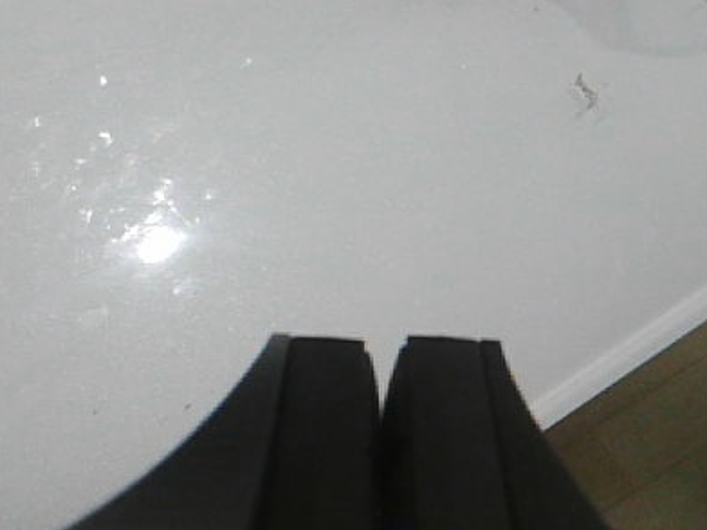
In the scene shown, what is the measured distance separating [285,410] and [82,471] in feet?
0.857

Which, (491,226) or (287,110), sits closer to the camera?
(491,226)

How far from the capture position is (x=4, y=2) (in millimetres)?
436

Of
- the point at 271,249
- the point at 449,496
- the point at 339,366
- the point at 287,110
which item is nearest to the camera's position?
the point at 449,496

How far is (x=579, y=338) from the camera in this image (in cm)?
32.5

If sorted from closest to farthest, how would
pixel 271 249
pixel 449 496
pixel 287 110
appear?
pixel 449 496, pixel 271 249, pixel 287 110

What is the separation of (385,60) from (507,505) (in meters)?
0.325

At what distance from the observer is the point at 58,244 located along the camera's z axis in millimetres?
377

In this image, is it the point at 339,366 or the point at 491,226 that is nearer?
the point at 339,366

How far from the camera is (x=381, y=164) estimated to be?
367 mm

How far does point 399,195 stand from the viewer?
1.180 ft

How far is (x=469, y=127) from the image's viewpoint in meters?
0.367

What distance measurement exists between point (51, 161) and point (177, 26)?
8.5 cm

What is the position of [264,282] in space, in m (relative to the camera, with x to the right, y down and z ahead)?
(-0.035, 0.007, 0.355)

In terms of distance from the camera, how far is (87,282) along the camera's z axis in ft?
1.206

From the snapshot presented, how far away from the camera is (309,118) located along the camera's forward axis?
1.251 ft

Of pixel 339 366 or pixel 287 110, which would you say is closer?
pixel 339 366

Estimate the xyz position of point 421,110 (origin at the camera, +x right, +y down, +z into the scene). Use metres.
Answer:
(0.029, -0.066, 0.374)

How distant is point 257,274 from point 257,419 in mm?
263

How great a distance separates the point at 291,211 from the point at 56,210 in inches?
4.04

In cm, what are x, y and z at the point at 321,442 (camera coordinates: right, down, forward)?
(-0.3, 1.8, 9.4)

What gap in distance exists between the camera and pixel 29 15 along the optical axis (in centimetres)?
43.0

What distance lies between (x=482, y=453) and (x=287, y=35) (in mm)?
337
